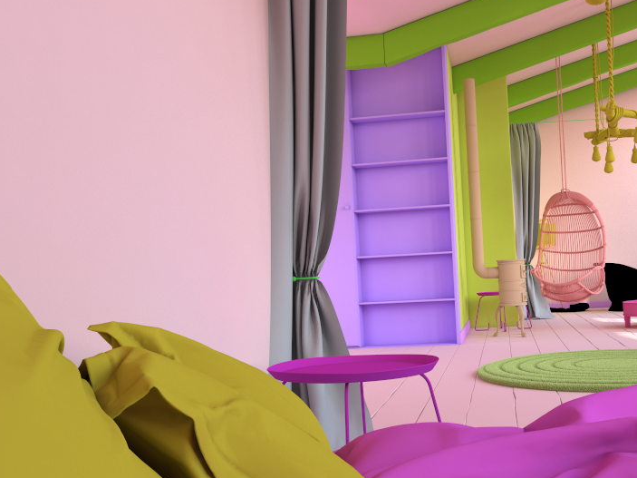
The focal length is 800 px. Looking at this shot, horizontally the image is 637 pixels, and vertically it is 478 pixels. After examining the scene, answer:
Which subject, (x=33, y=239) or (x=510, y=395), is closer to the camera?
(x=33, y=239)

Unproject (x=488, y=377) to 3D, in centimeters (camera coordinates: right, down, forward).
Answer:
(112, 91, 521)

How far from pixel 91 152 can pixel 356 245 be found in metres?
6.29

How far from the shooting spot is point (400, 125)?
835 centimetres

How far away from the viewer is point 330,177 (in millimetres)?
3671

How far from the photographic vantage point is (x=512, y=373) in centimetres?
525

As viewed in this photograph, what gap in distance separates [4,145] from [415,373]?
56.7 inches

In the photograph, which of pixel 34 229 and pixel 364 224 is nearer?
pixel 34 229

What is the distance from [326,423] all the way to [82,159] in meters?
1.79

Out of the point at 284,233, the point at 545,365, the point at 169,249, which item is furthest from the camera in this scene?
the point at 545,365

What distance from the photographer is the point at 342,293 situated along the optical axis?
26.8 ft

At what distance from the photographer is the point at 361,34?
24.3ft

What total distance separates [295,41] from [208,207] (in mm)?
1170

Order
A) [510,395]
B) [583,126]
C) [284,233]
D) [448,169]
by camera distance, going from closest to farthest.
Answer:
[284,233] → [510,395] → [448,169] → [583,126]

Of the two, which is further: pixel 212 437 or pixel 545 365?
pixel 545 365

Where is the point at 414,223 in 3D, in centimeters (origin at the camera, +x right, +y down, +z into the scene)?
(99, -16, 828)

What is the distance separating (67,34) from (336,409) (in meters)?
2.05

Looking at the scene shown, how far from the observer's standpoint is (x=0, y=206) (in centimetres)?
165

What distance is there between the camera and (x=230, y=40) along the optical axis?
124 inches

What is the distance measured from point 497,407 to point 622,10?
6.20 m

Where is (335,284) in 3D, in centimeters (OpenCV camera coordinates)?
(18, 46, 819)

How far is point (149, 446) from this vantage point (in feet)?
3.78

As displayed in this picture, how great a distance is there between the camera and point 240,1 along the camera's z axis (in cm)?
329
